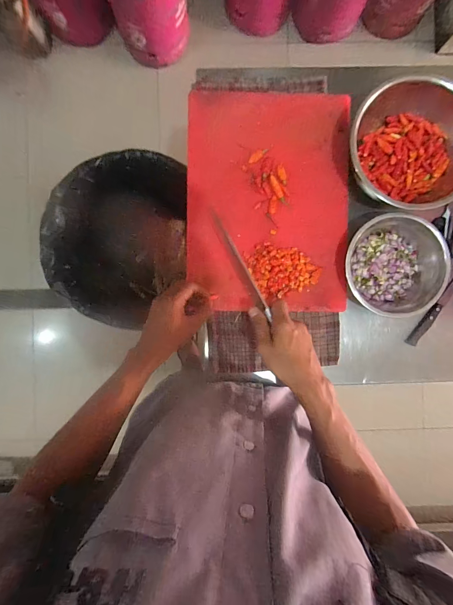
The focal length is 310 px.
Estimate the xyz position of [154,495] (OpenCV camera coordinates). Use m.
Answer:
(-0.058, 0.156, 0.248)

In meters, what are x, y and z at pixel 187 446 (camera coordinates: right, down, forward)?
(-0.041, 0.151, 0.320)

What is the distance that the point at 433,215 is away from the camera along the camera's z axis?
579mm

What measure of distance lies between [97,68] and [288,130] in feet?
4.249

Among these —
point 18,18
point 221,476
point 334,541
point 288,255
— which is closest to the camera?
point 334,541

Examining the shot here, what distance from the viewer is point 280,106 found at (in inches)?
22.18

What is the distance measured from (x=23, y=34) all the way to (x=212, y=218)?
1.366 meters

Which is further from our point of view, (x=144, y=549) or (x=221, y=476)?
(x=221, y=476)

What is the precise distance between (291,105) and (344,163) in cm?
14.6

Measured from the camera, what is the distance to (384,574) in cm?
21.9

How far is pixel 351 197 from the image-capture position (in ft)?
1.836

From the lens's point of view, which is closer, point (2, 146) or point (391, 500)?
point (391, 500)

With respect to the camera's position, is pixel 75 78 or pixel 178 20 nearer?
pixel 178 20

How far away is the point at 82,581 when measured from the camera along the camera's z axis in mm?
190

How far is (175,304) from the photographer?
46.9 cm

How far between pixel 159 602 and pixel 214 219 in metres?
0.492

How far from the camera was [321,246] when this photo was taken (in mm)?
549

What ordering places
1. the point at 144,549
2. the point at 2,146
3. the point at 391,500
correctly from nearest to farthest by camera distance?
1. the point at 144,549
2. the point at 391,500
3. the point at 2,146

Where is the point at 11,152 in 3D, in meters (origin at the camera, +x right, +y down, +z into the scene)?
(-0.969, -0.673, 1.375)

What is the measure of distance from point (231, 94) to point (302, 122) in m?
0.139

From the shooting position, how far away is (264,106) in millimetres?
562

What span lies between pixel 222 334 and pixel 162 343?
13.5 cm

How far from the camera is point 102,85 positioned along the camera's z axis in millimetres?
1402
